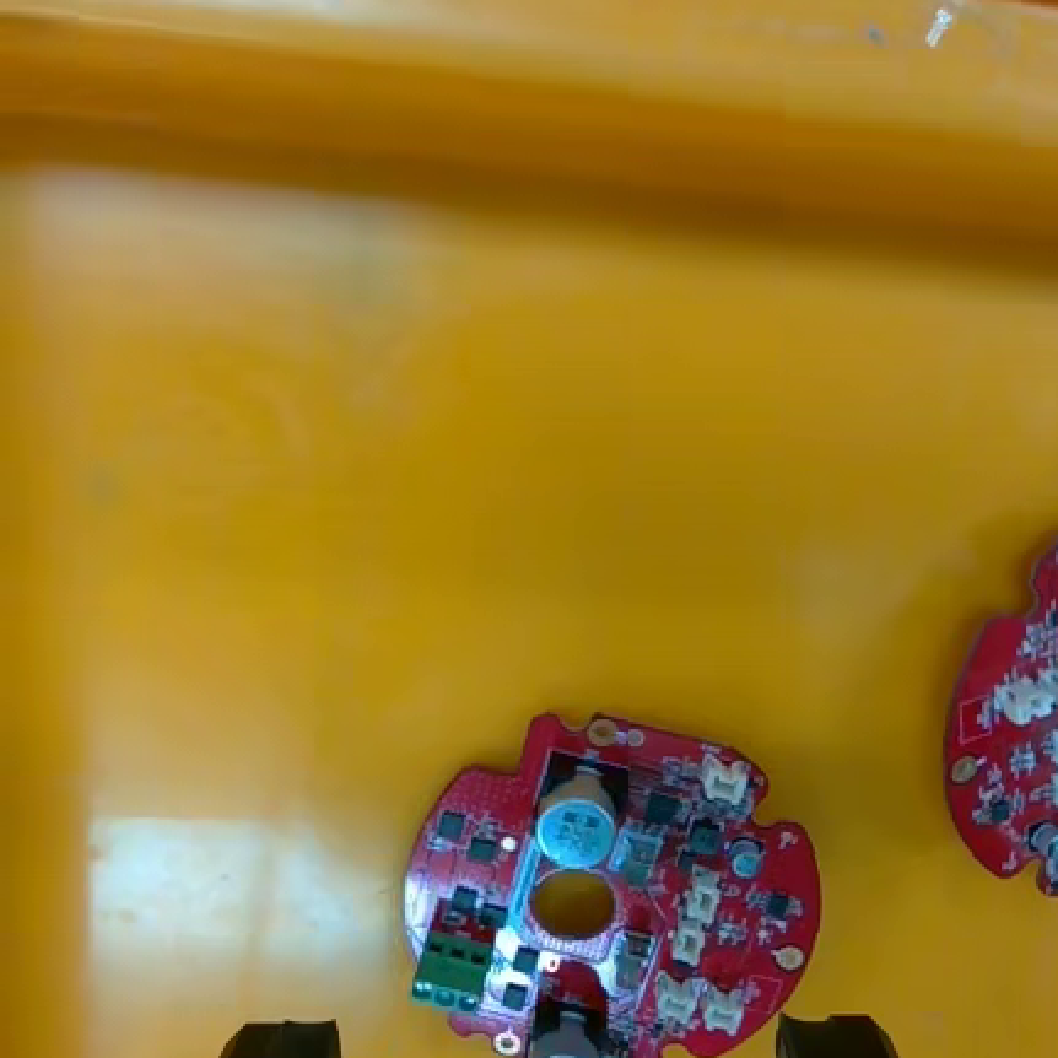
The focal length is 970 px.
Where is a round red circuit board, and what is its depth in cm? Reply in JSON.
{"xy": [612, 892], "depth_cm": 21.5}
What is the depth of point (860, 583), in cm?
20.2
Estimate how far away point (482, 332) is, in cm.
17.7
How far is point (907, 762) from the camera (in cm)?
21.9
